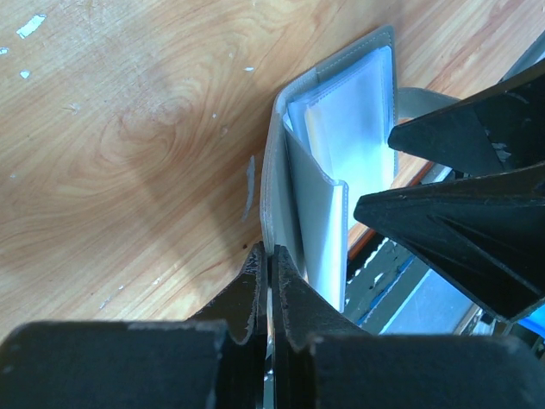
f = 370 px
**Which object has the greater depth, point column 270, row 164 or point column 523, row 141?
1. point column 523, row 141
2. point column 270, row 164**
1

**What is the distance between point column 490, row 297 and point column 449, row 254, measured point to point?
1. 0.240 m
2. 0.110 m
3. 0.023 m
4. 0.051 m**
3

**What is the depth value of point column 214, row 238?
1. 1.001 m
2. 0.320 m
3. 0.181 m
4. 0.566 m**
3

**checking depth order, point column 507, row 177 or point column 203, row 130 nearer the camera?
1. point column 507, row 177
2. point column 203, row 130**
1

